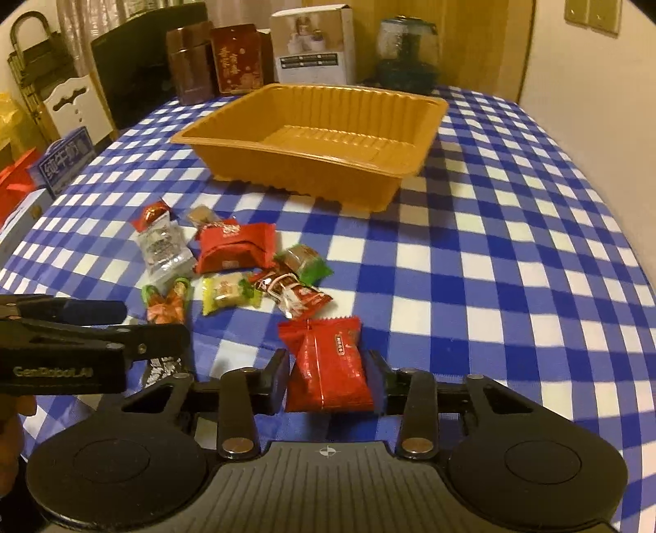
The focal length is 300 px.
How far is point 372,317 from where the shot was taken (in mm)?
206

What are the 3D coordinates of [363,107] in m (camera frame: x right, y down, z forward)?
(0.047, -0.236, 0.361)

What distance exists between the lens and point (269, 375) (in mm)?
101

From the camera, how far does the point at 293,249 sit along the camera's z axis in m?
0.229

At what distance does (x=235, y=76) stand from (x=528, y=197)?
1.931 ft

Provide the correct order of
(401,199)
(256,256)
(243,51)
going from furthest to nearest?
(243,51)
(401,199)
(256,256)

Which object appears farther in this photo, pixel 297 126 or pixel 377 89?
pixel 297 126

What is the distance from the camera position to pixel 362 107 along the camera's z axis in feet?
1.183

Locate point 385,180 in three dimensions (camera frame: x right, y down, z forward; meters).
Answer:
(0.046, -0.082, 0.232)

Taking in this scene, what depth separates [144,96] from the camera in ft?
2.362

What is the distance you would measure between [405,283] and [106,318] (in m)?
0.224

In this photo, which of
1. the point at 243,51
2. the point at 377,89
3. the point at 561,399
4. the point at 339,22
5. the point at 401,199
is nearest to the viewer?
the point at 561,399

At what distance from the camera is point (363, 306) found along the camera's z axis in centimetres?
21.3

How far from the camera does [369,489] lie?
45 mm

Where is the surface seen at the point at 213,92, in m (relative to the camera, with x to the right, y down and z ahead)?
(-0.255, -0.426, 0.555)

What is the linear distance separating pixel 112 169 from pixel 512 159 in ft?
2.032

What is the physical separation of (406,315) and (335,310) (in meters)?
0.049

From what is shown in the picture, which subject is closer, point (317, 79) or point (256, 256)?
point (256, 256)

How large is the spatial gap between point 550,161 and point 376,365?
46.1 centimetres

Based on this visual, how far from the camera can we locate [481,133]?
1.305ft

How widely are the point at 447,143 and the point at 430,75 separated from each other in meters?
0.221

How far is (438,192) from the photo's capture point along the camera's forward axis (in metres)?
0.296

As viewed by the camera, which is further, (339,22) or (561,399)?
(339,22)
